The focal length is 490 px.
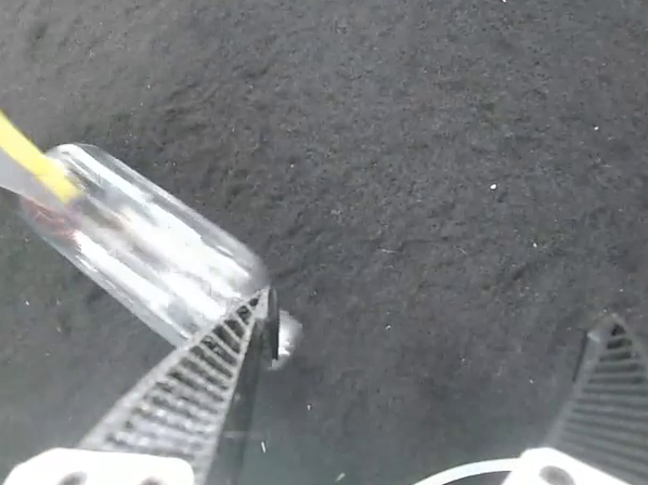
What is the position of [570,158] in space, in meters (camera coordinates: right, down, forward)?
(0.092, -0.032, 0.187)

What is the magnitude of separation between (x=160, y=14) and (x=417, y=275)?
0.191 meters

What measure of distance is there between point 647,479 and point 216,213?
16.9cm

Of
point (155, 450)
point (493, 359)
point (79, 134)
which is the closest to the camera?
point (155, 450)

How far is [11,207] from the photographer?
22.9 cm

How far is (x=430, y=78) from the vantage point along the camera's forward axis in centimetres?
21.0

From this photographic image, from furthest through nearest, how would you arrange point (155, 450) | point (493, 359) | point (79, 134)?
point (79, 134)
point (493, 359)
point (155, 450)

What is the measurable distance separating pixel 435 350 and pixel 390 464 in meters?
0.040

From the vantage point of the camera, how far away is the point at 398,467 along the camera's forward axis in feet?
0.528

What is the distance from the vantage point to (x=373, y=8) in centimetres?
22.9

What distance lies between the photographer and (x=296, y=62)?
227mm

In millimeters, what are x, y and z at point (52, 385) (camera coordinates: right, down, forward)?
(-107, 57, 193)

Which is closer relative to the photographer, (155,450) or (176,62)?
(155,450)

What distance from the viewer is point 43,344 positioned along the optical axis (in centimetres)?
20.1

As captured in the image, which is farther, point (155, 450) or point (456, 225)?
point (456, 225)

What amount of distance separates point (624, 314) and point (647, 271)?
1.7 cm

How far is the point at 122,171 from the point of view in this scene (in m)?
0.212

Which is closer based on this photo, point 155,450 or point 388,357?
point 155,450

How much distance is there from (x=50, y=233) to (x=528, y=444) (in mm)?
197

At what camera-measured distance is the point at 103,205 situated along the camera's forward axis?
20.0 centimetres

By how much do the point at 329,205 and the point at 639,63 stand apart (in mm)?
134

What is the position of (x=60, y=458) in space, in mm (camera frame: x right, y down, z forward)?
(-41, 34, 76)

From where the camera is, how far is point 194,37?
0.801 ft
